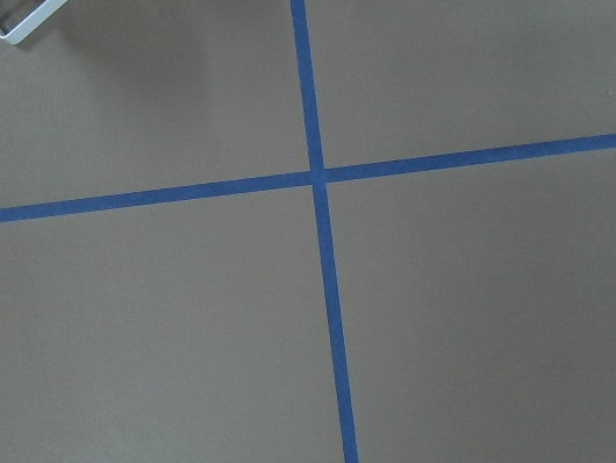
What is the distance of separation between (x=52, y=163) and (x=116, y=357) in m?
0.145

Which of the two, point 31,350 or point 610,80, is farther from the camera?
point 31,350

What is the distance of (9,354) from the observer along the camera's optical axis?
0.390m

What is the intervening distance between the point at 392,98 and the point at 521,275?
0.151 m

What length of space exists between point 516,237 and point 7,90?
1.215 feet

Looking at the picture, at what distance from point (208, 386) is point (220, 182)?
145 millimetres

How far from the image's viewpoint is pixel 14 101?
1.261 ft

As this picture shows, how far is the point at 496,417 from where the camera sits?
1.231ft

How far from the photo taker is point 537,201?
14.54 inches

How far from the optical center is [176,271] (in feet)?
1.256

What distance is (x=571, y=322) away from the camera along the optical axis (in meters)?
0.371

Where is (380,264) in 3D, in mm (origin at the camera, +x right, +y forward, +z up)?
(51, 376, -23)

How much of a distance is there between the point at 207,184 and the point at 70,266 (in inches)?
4.51

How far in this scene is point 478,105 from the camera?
36.9cm

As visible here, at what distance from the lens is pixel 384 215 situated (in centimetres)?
37.5

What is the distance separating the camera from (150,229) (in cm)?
38.3

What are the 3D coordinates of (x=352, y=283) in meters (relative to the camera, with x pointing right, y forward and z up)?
(0.031, 0.377, -0.036)

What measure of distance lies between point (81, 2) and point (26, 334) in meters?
0.237

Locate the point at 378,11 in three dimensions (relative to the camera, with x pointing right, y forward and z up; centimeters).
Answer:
(4.8, 37.0, 15.0)
